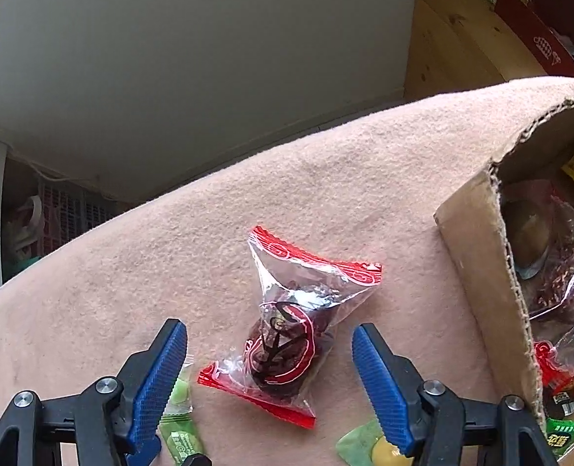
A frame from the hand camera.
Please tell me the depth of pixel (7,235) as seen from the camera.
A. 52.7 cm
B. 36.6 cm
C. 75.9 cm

A

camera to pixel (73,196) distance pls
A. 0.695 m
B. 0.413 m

A

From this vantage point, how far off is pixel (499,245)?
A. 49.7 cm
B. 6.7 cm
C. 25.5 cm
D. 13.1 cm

B

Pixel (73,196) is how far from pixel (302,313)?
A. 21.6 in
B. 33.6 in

B

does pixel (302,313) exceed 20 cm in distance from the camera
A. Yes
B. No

B

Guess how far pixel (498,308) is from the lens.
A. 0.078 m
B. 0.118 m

A

